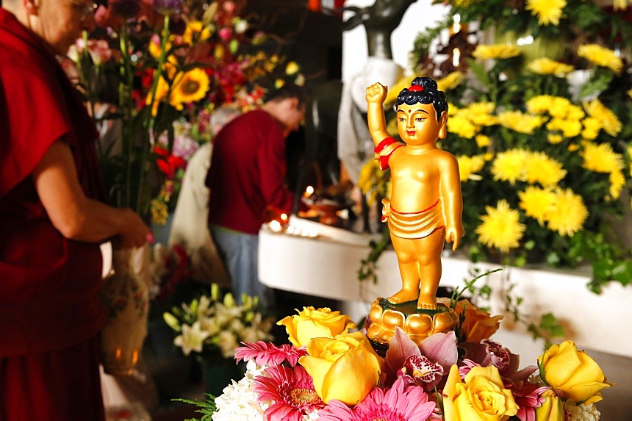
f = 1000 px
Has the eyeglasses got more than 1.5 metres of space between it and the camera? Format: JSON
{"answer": true}
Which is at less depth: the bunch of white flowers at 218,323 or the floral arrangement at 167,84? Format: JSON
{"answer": "floral arrangement"}
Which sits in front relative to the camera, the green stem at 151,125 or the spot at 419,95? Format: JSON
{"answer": "spot at 419,95"}
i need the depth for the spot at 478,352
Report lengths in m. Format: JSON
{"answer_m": 1.52}
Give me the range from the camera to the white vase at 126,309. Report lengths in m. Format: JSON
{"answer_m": 2.45}
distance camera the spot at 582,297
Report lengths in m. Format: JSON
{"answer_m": 2.10}
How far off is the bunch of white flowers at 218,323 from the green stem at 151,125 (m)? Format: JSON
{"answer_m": 0.83}
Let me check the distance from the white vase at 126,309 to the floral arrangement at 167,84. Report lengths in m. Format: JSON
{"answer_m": 0.57}
